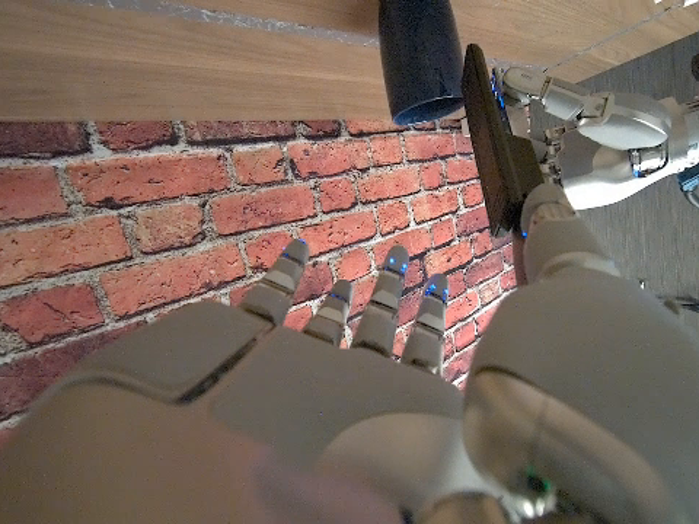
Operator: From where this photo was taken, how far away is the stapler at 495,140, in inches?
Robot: 8.3 in
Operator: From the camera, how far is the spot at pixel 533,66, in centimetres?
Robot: 57.3 cm
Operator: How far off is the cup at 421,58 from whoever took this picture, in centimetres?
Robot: 29.9 cm
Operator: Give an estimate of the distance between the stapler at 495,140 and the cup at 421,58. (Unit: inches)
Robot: 5.3 in
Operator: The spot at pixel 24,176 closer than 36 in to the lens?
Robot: Yes
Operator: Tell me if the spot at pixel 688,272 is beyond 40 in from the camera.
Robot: Yes
